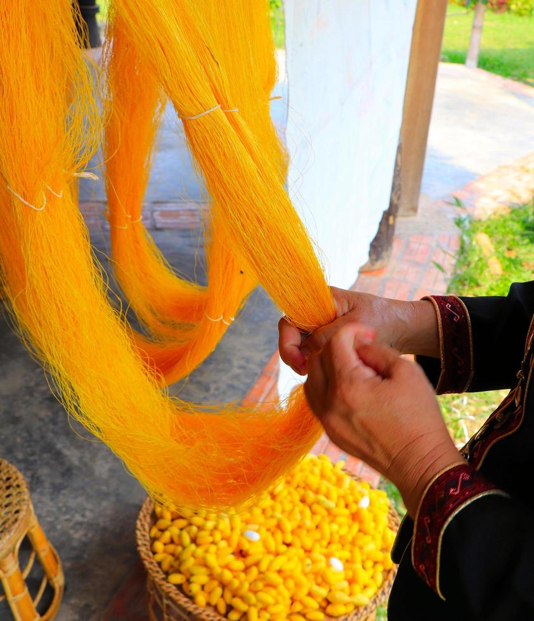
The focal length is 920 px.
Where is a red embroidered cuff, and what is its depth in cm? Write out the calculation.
Location: (442, 514)
Edge pixels: (416, 573), (467, 464)
Span in pixels = sqrt((467 - 416)**2 + (573 - 464)**2) = 120 px
Real span ~ 11.5 cm
Depth = focal length * real span / span in pixels = 920 * 11.5 / 120 = 88.2 cm
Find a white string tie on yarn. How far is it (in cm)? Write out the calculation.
Location: (50, 189)
Edge pixels: (19, 200), (96, 175)
Span in pixels = sqrt((96 - 19)**2 + (200 - 175)**2) = 81 px
Real span ~ 9.8 cm
Depth = focal length * real span / span in pixels = 920 * 9.8 / 81 = 111.3 cm
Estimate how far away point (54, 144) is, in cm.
108.8
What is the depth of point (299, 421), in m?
1.17
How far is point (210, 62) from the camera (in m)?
0.99
